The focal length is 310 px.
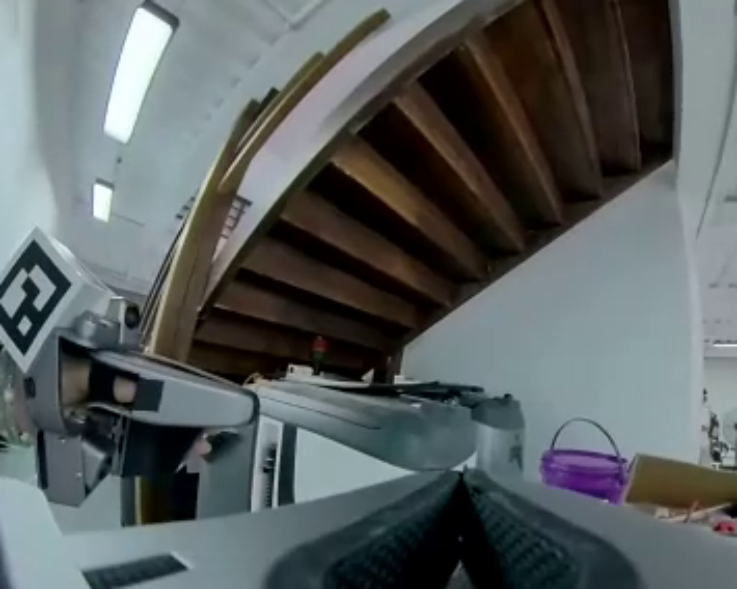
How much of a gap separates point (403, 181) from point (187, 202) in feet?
8.30

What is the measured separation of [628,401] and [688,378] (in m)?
0.34

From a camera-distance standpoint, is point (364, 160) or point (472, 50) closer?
point (472, 50)

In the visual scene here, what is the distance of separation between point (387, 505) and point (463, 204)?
4.745 feet

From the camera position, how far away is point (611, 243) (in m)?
1.36

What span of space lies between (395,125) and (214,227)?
3.100 ft

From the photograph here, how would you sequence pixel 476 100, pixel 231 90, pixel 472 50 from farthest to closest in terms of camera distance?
pixel 231 90 > pixel 476 100 > pixel 472 50

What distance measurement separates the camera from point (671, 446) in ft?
3.07

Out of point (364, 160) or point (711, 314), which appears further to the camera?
point (711, 314)

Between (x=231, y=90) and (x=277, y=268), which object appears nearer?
(x=277, y=268)

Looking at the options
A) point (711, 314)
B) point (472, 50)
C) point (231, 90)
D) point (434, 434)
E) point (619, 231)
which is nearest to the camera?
point (434, 434)

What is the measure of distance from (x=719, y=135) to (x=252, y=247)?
7.017ft

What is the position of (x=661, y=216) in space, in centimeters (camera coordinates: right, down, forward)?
(155.5, -48.0, 120.8)

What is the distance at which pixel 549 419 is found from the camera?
138.4 cm

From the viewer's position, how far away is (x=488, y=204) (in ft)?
4.39

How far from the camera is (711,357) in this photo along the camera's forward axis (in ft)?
10.54

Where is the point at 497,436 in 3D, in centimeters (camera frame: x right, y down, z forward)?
(48.7, 57.4, 109.7)

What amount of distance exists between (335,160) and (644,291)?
1580mm

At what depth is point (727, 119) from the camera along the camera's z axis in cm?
68.7

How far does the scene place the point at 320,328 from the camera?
1.83m

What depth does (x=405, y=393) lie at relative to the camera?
74.0 centimetres

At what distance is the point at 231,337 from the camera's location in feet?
5.62

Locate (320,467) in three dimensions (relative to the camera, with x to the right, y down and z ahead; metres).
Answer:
(-0.105, 0.324, 0.567)
